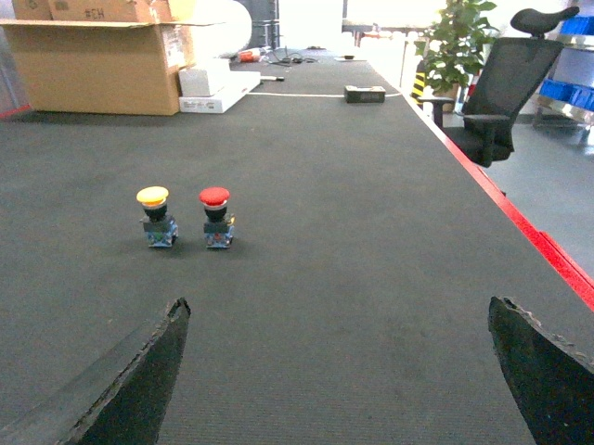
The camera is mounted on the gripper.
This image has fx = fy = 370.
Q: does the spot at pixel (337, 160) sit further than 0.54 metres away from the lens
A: Yes
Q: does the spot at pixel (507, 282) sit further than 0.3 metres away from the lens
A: Yes
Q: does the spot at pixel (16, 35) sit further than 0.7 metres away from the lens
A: Yes
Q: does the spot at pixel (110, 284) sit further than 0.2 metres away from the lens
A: Yes
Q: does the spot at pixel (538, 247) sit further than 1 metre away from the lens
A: No
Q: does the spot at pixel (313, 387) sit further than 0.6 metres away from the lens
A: No
